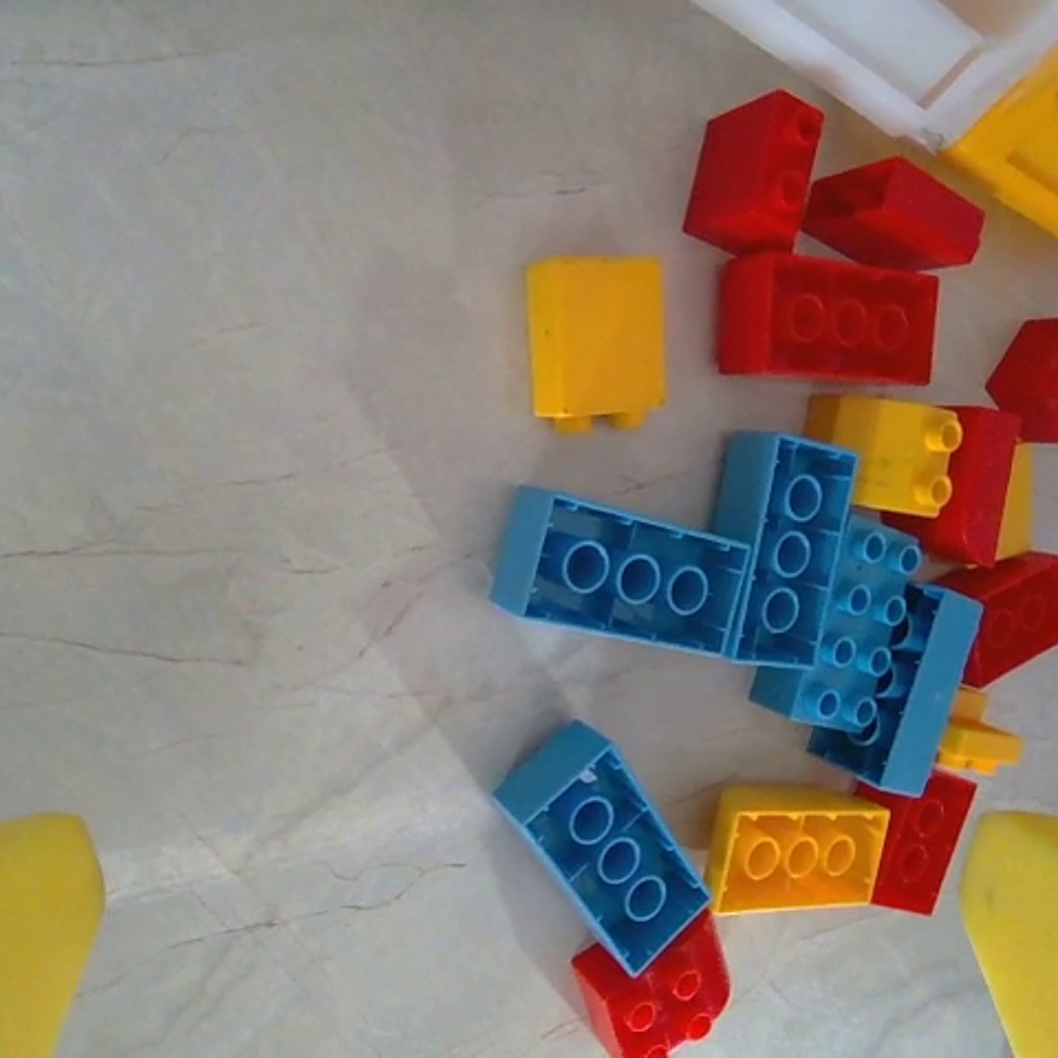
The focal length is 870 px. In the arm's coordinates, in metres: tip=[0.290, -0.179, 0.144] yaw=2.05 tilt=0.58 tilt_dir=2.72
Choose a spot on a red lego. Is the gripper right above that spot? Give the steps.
Red lego: pixel (759, 148)
Going straight down, the gripper lands at: (280, 632)
Error right in the image ≈ 0.115 m
Error up in the image ≈ 0.117 m
Image right, in the arm's axes = (cos(yaw), sin(yaw)) = (cos(2.05), sin(2.05)) = (-0.461, 0.887)
Image up, in the arm's axes = (-sin(yaw), cos(yaw)) = (-0.887, -0.461)
Move = error right * image right + error up * image up = 0.115 * (-0.461, 0.887) + 0.117 * (-0.887, -0.461) = (-0.157, 0.048) m
New position = tip + move = (0.290, -0.179) + (-0.157, 0.048) = (0.133, -0.131) m
Length of the move = sqrt((-0.157)^2 + 0.048^2) = 0.164 m
Lined up (within 0.02 m)? 0.164 >= 0.02, so no
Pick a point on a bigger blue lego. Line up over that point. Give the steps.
Bigger blue lego: pixel (576, 803)
Going straight down, the gripper lands at: (280, 632)
Error right in the image ≈ 0.068 m
Error up in the image ≈ -0.047 m
Image right, in the arm's axes = (cos(yaw), sin(yaw)) = (cos(2.05), sin(2.05)) = (-0.461, 0.887)
Image up, in the arm's axes = (-sin(yaw), cos(yaw)) = (-0.887, -0.461)
Move = error right * image right + error up * image up = 0.068 * (-0.461, 0.887) + (-0.047) * (-0.887, -0.461) = (0.010, 0.082) m
New position = tip + move = (0.290, -0.179) + (0.010, 0.082) = (0.300, -0.097) m
Length of the move = sqrt(0.010^2 + 0.082^2) = 0.083 m
Already lined up (within 0.02 m)? 0.083 >= 0.02, so no
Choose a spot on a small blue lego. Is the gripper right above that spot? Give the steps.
Small blue lego: pixel (891, 754)
Going straight down, the gripper lands at: (280, 632)
Error right in the image ≈ 0.171 m
Error up in the image ≈ -0.050 m
Image right, in the arm's axes = (cos(yaw), sin(yaw)) = (cos(2.05), sin(2.05)) = (-0.461, 0.887)
Image up, in the arm's axes = (-sin(yaw), cos(yaw)) = (-0.887, -0.461)
Move = error right * image right + error up * image up = 0.171 * (-0.461, 0.887) + (-0.050) * (-0.887, -0.461) = (-0.034, 0.175) m
New position = tip + move = (0.290, -0.179) + (-0.034, 0.175) = (0.256, -0.004) m
Length of the move = sqrt((-0.034)^2 + 0.175^2) = 0.178 m
Lined up (within 0.02 m)? 0.178 >= 0.02, so no
